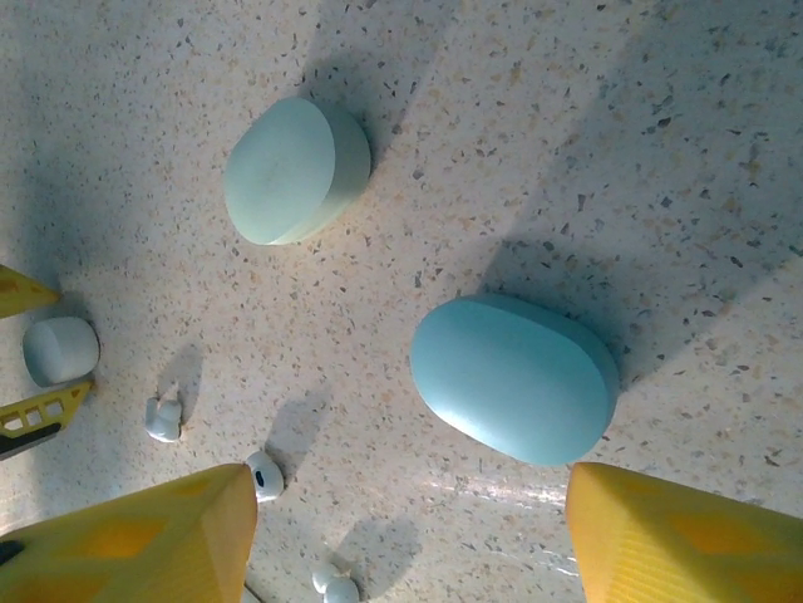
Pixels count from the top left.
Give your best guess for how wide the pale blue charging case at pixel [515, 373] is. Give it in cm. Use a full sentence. The pale blue charging case at pixel [515, 373] measures 4.2 centimetres across.
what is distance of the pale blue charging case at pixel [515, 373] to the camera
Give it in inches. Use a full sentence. Along the camera's viewing axis, the pale blue charging case at pixel [515, 373] is 5.2 inches out.
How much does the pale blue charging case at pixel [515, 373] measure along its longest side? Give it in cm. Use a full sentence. In the real world, the longest dimension of the pale blue charging case at pixel [515, 373] is about 5.8 centimetres.
